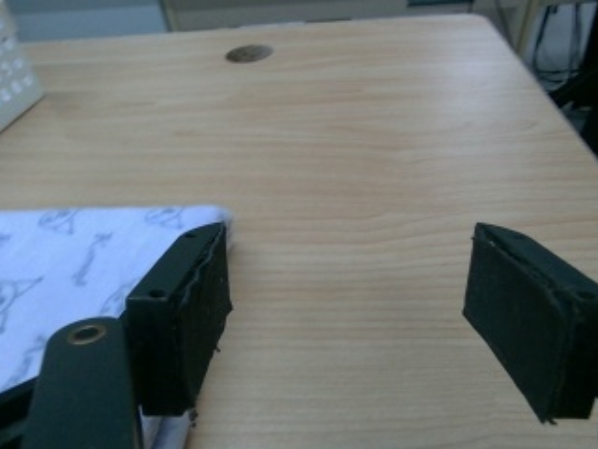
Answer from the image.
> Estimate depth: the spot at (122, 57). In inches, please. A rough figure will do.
18 in.
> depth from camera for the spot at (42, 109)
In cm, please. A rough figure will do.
37 cm.
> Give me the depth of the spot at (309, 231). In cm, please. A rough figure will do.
21 cm.
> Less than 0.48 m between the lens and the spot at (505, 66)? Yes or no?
Yes.
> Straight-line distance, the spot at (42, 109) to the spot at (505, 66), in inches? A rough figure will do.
16 in.
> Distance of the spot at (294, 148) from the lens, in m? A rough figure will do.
0.27 m.
